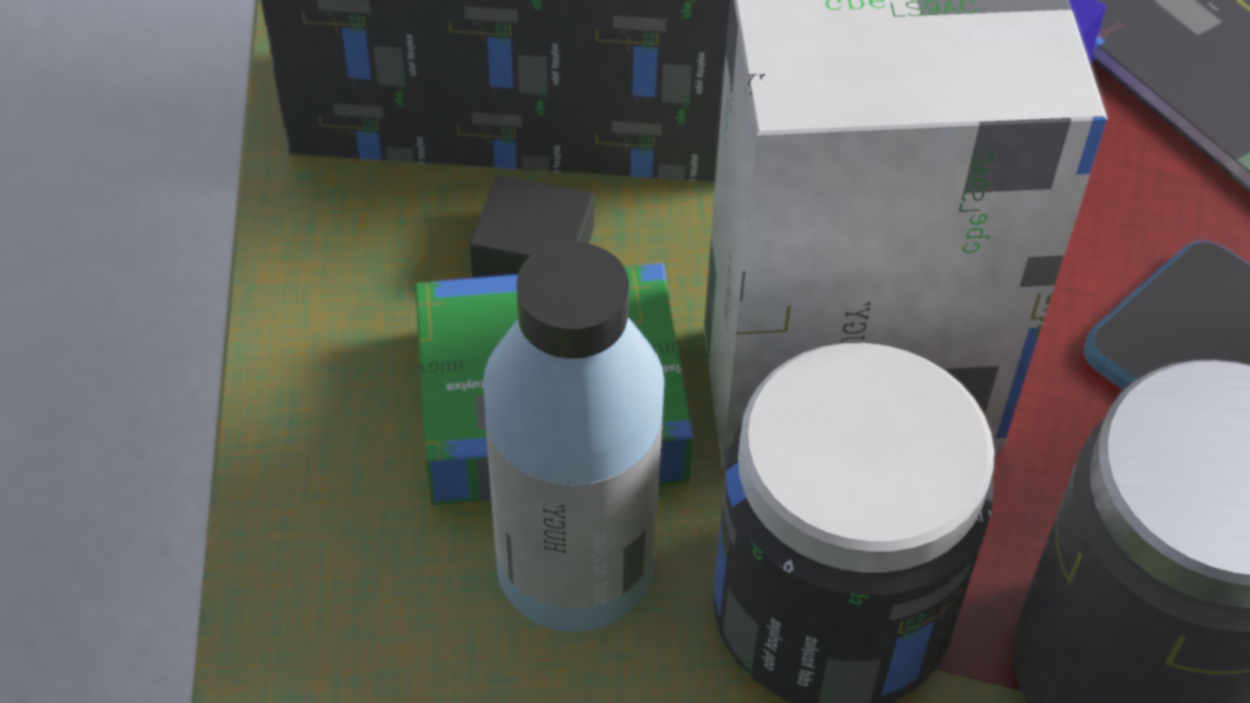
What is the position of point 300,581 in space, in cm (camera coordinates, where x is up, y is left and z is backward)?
(-7.4, 10.5, -60.0)

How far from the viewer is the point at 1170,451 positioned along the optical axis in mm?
493

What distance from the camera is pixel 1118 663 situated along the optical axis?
0.515 m

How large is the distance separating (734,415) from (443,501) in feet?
0.330

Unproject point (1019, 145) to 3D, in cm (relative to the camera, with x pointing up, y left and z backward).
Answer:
(5.7, -10.8, -51.1)

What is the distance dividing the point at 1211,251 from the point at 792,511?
0.257 metres

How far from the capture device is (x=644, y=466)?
1.750 ft

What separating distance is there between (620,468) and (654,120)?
0.199m

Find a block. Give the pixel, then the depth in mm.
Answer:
(526, 224), 668 mm

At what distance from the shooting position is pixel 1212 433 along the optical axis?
1.631 ft

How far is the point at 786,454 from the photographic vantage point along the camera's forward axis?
515 mm

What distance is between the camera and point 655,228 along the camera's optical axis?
694 millimetres

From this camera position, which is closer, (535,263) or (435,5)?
(535,263)

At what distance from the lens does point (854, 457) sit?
51.5cm

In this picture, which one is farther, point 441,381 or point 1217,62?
point 1217,62

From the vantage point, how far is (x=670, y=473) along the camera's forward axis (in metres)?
0.618

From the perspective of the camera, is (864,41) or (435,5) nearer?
(864,41)

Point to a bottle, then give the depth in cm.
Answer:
[573, 442], 51.0 cm

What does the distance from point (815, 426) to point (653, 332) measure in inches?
4.71
